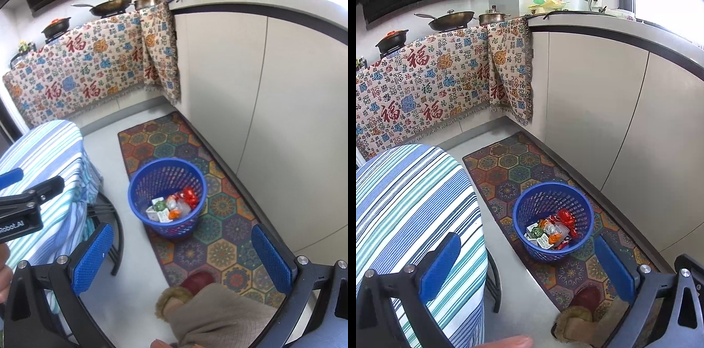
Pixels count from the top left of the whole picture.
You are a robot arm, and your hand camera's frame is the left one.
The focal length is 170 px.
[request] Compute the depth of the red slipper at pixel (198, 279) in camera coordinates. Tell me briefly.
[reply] 49.8 centimetres from the camera.
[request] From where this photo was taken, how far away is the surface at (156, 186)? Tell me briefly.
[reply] Around 65.9 centimetres.
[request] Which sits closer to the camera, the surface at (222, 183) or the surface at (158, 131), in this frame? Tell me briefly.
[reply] The surface at (222, 183), it seems.
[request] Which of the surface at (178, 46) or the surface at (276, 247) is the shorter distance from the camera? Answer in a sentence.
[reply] It's the surface at (276, 247).
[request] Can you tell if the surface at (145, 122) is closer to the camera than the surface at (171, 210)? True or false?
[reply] false
